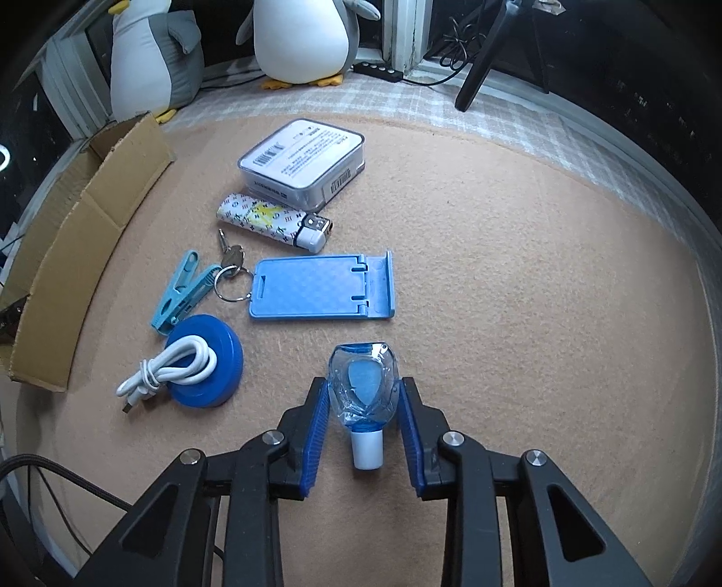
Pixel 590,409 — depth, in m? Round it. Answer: 0.12
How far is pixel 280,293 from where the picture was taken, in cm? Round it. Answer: 14
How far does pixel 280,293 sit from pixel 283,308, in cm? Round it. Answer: 1
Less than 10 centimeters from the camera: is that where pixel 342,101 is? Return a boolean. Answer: false
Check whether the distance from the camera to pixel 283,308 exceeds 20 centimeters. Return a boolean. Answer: false
